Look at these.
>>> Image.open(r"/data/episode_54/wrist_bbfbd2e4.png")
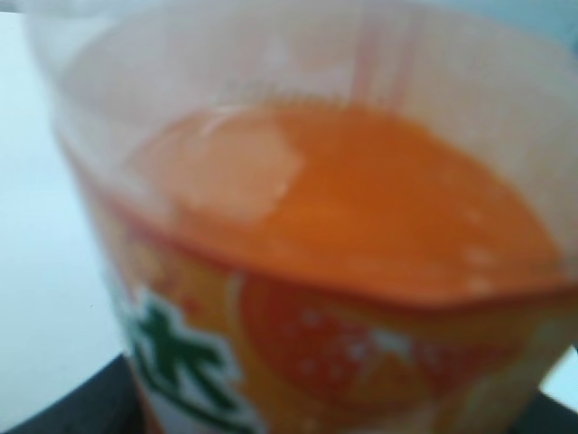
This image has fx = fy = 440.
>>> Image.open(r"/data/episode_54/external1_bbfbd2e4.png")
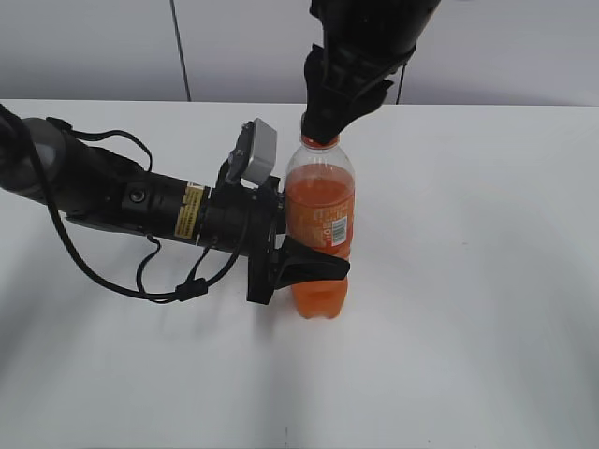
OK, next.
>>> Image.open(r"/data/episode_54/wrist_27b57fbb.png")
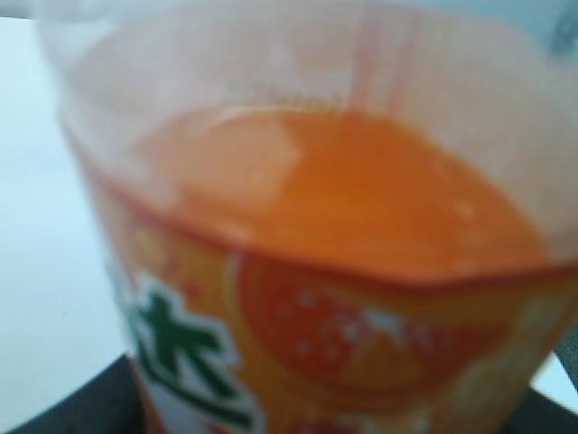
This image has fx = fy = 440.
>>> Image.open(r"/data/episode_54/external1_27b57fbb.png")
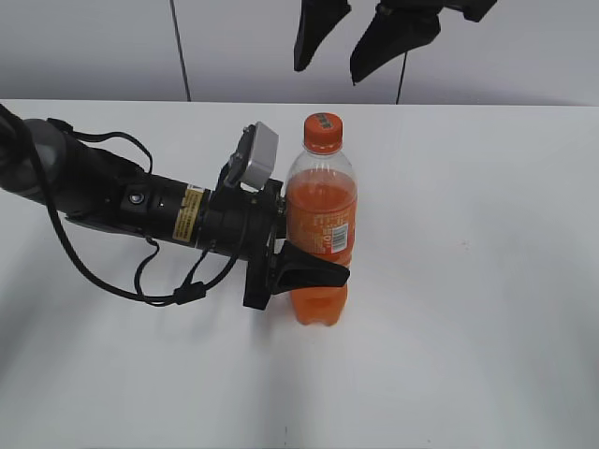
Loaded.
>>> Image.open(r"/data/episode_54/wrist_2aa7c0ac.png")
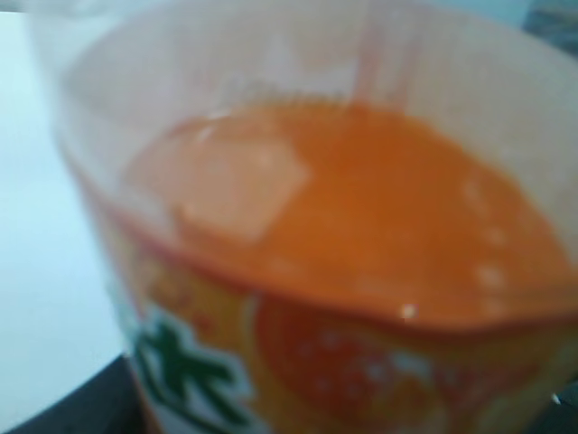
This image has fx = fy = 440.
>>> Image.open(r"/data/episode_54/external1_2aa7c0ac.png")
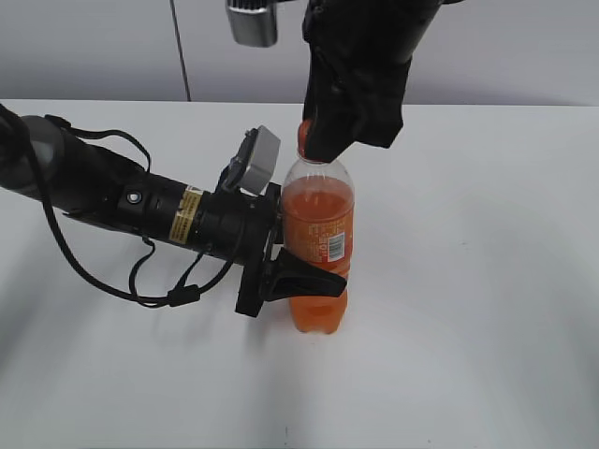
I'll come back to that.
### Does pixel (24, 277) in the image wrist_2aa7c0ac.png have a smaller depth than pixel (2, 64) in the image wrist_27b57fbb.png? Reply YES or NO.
YES

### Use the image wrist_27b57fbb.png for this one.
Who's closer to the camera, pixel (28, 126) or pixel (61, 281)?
pixel (61, 281)

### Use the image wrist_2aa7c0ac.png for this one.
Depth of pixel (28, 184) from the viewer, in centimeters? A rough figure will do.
about 27 centimeters

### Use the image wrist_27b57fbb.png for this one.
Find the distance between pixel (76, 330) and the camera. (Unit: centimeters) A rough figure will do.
about 20 centimeters

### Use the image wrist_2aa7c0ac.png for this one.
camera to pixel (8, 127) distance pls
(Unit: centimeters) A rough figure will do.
about 32 centimeters

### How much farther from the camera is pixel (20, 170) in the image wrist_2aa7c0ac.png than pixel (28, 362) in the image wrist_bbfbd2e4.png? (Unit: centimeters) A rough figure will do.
10 centimeters

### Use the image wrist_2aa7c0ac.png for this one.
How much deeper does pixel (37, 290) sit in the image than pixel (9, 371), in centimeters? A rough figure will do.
about 3 centimeters

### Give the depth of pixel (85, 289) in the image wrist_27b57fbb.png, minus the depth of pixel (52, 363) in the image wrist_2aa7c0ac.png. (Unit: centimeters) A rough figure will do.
4 centimeters

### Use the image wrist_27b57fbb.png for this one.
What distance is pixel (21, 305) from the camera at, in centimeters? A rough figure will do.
about 21 centimeters

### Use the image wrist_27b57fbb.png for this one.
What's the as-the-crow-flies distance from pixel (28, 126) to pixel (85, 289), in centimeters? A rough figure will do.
about 18 centimeters

